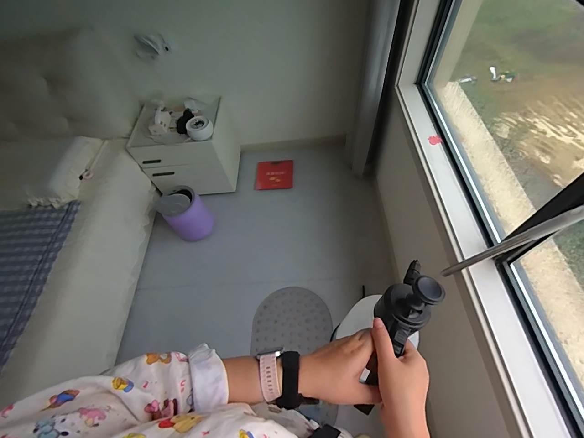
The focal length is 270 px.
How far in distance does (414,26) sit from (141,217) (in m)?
1.659

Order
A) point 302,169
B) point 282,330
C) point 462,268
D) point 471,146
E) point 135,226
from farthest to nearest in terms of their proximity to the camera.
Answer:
point 302,169 → point 135,226 → point 282,330 → point 471,146 → point 462,268

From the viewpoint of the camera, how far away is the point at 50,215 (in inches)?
51.30

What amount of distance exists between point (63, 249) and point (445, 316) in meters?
1.586

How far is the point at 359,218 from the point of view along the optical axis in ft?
6.794

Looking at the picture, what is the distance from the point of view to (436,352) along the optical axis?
3.378ft

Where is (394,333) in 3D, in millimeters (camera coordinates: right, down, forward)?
(143, 160, 382)

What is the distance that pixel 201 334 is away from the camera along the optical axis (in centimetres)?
181.8

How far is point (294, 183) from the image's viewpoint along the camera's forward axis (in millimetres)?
2009

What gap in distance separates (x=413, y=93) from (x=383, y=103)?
18.8cm

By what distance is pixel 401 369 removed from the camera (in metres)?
0.349

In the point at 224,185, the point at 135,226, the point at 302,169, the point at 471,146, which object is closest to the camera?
the point at 471,146

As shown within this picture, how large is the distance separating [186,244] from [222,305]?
0.501m

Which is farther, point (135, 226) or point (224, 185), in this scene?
point (224, 185)

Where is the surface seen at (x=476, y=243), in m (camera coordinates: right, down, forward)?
(0.562, 0.076, 0.834)

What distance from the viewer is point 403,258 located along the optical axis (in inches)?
58.81

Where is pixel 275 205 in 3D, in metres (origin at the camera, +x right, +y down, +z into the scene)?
(-0.123, -0.102, 2.015)

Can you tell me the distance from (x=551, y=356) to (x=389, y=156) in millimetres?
1163

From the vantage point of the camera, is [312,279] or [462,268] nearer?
[462,268]

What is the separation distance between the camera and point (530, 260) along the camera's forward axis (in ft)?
2.700

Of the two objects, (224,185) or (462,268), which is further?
(224,185)

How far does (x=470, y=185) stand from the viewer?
0.943 m

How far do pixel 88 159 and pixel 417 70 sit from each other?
5.490 ft
